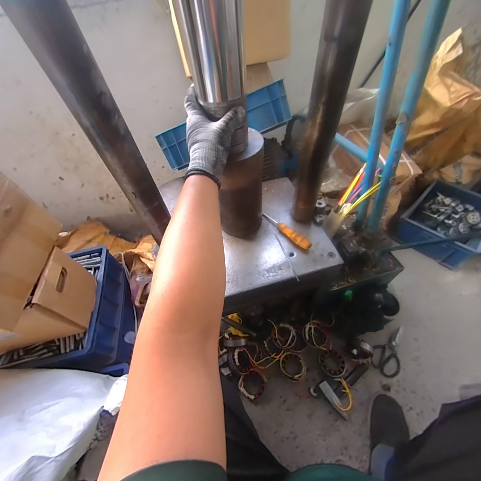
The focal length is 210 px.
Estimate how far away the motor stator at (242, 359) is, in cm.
75.9
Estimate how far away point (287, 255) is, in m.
0.58
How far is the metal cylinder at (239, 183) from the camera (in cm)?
55.3
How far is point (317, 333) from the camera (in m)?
0.76
